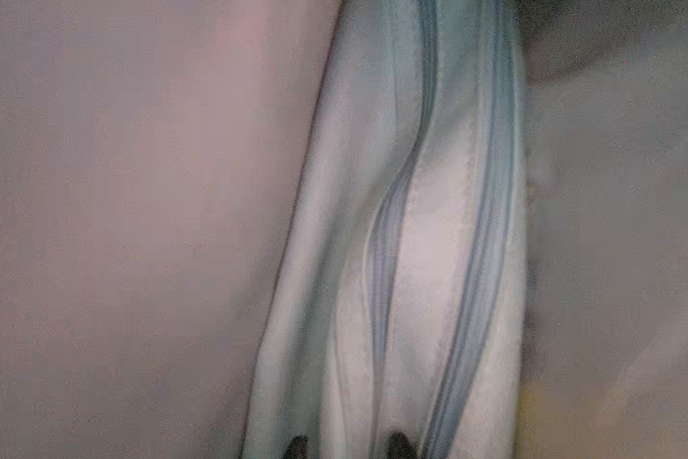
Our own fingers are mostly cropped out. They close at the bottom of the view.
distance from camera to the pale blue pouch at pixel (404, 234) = 9 centimetres
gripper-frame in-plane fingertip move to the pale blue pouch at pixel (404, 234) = 2 centimetres to the right and 5 centimetres up
